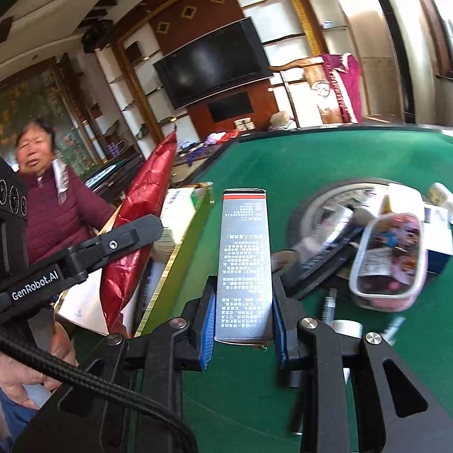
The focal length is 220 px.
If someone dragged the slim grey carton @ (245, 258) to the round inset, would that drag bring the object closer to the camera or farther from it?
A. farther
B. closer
A.

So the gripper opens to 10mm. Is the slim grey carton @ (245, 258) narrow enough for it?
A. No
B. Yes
A.

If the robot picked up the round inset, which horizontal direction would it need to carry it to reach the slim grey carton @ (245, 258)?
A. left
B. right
A.

